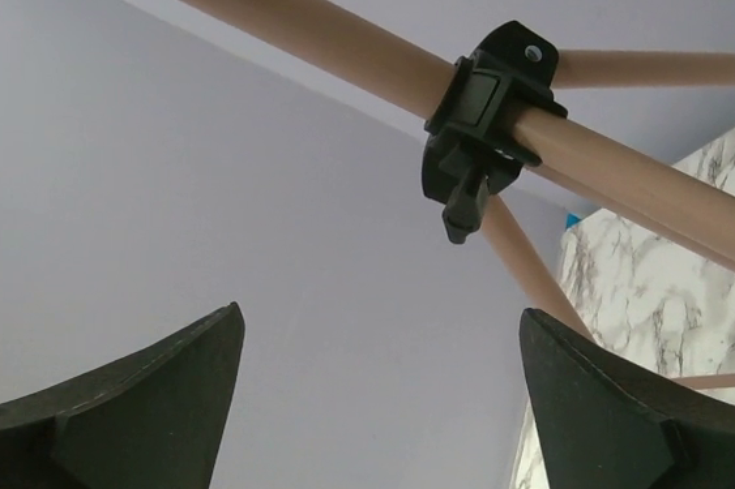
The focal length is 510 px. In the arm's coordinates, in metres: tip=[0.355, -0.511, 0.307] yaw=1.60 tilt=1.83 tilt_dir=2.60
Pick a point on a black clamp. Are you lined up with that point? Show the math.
Black clamp: at (473, 158)
Spot straight below the gripper: right of the picture
Gap right in the picture: about 0.052 m (as if seen from straight overhead; perspective puts the point's pixel left of the landing spot)
Gap up in the picture: about 0.015 m
Picture right, in the arm's axes = (cos(yaw), sin(yaw)) = (cos(1.60), sin(1.60)) = (-0.029, 1.000)
Picture up, in the arm's axes = (-sin(yaw), cos(yaw)) = (-1.000, -0.029)
Move = gap right * picture right + gap up * picture up = 0.052 * (-0.029, 1.000) + 0.015 * (-1.000, -0.029) = (-0.017, 0.052) m
Target = tip + move = (0.355, -0.511) + (-0.017, 0.052) = (0.338, -0.459) m
Distance to move = sqrt((-0.017)^2 + 0.052^2) = 0.055 m
Lined up (within 0.02 m)? 0.055 >= 0.02, so no
